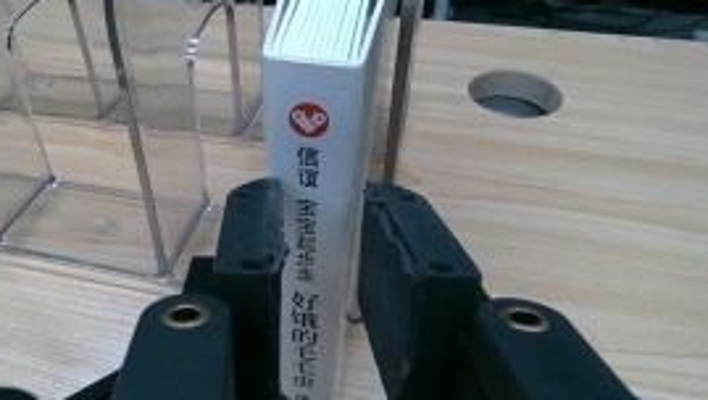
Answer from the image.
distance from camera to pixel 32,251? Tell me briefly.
From the viewpoint of this photo, pixel 32,251 is 22.7 cm away.
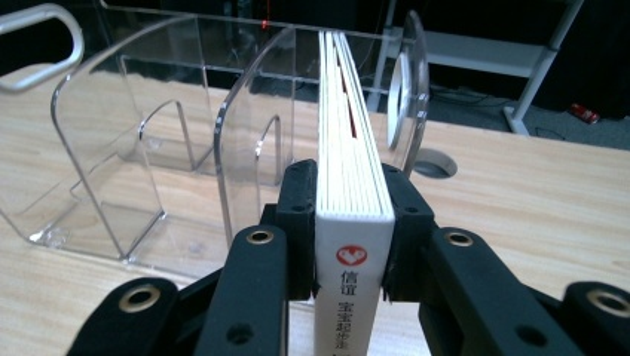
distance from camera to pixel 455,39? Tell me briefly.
From the viewpoint of this photo, pixel 455,39 is 146.7 cm away.
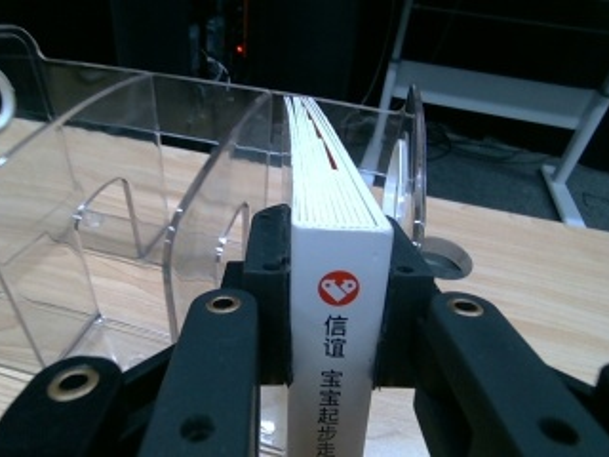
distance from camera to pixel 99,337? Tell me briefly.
From the viewpoint of this photo, pixel 99,337 is 24.2 cm away.
